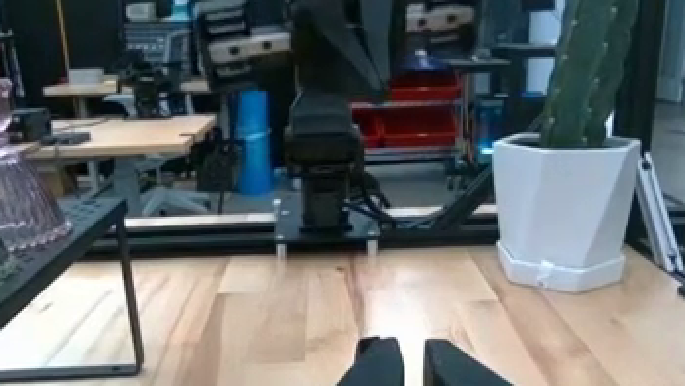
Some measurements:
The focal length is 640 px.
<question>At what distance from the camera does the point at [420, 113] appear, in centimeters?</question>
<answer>I'd estimate 489.4 centimeters.</answer>
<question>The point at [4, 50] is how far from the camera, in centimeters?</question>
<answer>It's about 435.5 centimeters away.</answer>
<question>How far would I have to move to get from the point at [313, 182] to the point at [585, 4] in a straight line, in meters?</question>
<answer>It's about 0.338 meters.</answer>
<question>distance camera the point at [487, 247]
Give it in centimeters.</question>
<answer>It's about 76.0 centimeters away.</answer>
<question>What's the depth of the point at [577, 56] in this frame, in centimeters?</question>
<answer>60.0 centimeters or so.</answer>
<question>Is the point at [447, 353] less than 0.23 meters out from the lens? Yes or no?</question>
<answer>Yes</answer>
